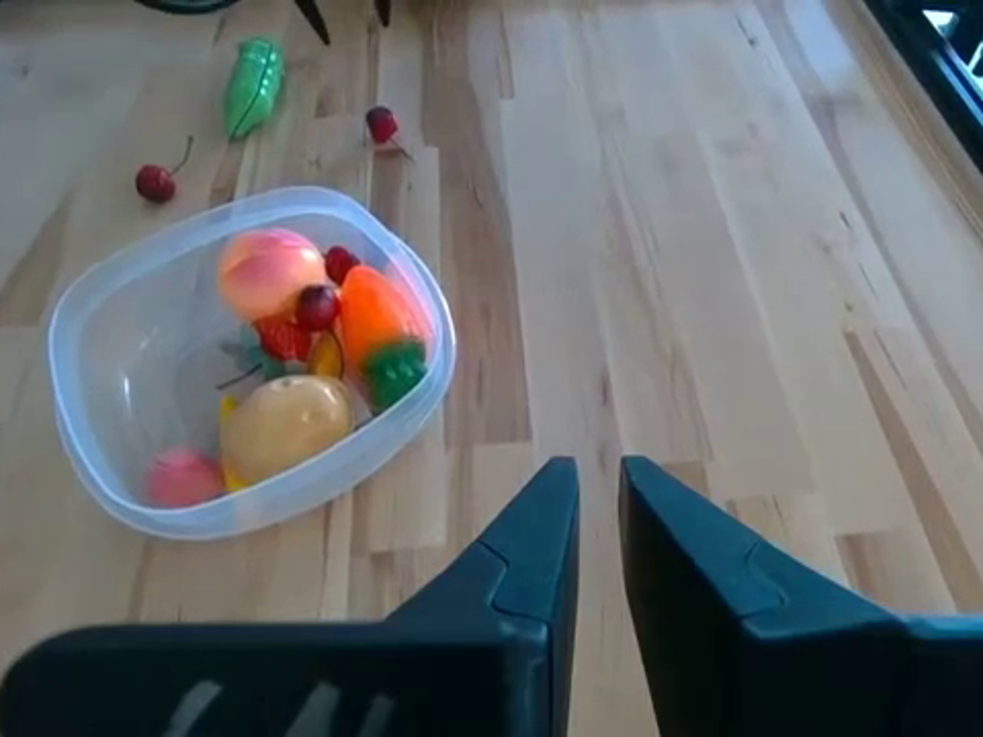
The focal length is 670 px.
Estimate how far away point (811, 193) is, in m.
0.436
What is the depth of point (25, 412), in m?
0.337
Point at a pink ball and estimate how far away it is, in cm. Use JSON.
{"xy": [187, 484], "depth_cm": 28.7}
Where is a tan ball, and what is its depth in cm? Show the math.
Position in the image: (291, 420)
Edges: (222, 453), (347, 391)
Apparent size = √((347 - 222)² + (453 - 391)²) = 140 px
Actual size ≈ 5.9 cm
Distance = focal length × actual size / apparent size = 670 × 5.9 / 140 = 28.2 cm
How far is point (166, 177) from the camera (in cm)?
42.1
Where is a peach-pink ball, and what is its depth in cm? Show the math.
Position in the image: (273, 265)
Edges: (217, 285), (320, 257)
Apparent size = √((320 - 217)² + (285 - 257)²) = 107 px
Actual size ≈ 5.2 cm
Distance = focal length × actual size / apparent size = 670 × 5.2 / 107 = 32.6 cm
